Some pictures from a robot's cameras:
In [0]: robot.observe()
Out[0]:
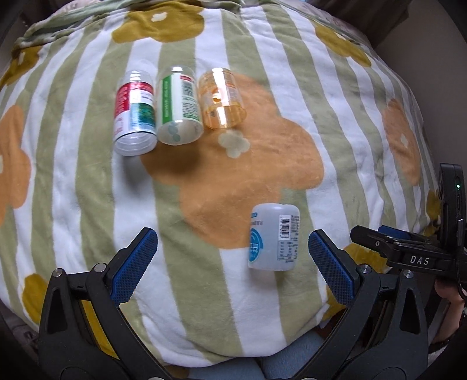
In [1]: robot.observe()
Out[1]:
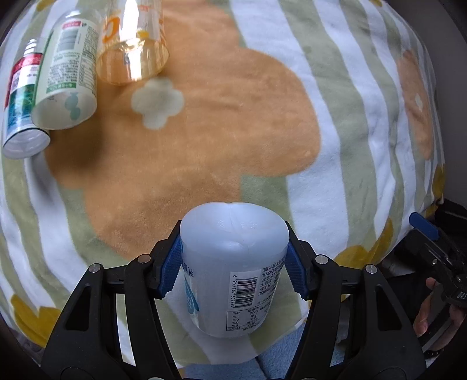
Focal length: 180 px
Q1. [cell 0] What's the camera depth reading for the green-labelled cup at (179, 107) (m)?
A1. 0.195

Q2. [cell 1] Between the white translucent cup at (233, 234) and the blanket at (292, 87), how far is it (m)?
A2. 0.134

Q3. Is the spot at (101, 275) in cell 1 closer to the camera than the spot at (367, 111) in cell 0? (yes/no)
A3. yes

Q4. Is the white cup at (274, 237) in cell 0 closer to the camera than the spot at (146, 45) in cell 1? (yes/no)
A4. no

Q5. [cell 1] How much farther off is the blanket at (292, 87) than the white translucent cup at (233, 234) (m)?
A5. 0.057

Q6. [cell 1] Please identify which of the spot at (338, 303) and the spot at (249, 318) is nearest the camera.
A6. spot at (338, 303)

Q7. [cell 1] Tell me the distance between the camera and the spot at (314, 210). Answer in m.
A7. 0.153

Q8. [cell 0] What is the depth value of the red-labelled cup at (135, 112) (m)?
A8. 0.185

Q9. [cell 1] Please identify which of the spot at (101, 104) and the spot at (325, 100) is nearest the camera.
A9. spot at (101, 104)

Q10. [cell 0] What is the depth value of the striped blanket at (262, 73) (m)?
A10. 0.309

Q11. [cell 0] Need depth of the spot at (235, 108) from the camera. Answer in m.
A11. 0.250

